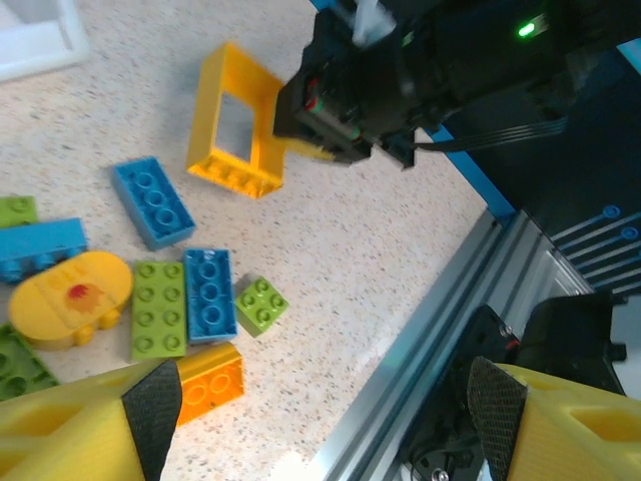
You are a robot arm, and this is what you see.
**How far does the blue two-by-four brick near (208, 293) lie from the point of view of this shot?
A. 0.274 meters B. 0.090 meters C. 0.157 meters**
A.

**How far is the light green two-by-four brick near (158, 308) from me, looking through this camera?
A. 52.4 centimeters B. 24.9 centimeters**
B.

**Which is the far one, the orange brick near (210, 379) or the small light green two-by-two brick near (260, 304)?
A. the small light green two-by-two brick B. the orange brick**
A.

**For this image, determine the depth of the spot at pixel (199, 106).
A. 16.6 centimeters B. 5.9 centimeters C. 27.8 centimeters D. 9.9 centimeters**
C.

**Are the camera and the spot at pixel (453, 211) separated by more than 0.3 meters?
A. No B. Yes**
B.

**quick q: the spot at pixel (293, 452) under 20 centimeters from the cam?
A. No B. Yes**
A.

